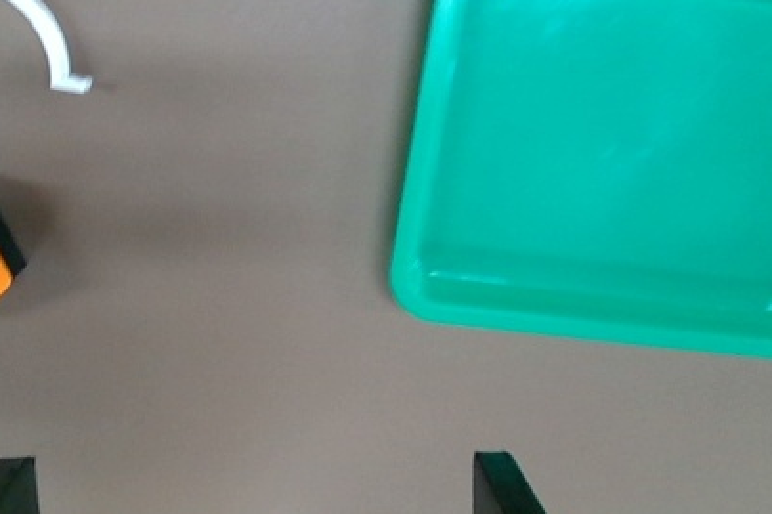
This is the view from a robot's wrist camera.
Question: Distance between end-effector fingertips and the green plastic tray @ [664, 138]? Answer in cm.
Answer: 43.8 cm.

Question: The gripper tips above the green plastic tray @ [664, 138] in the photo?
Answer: No.

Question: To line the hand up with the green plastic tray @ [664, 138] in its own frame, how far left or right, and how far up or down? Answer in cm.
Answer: Right: 26.0 cm; up: 6.0 cm.

